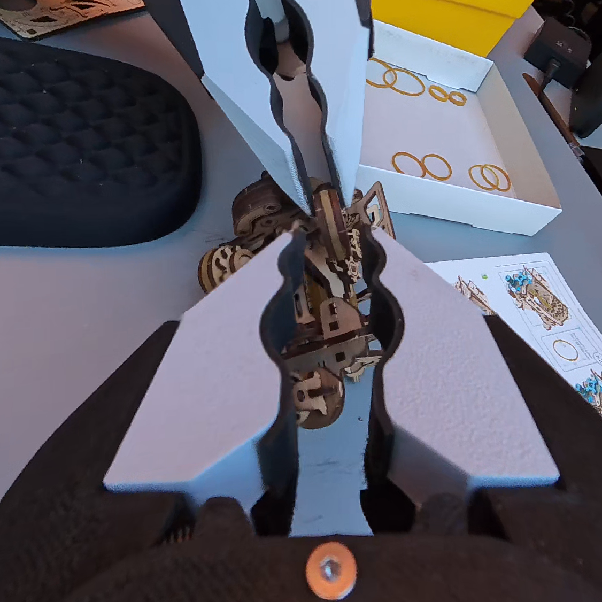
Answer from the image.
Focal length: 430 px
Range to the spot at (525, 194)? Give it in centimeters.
33.1 cm
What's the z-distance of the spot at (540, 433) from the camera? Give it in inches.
2.7 in
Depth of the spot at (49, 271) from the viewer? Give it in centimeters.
20.7 cm
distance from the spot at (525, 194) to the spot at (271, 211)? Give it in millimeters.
257 mm
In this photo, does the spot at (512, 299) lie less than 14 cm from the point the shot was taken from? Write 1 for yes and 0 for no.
0
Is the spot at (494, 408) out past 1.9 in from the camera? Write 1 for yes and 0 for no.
1
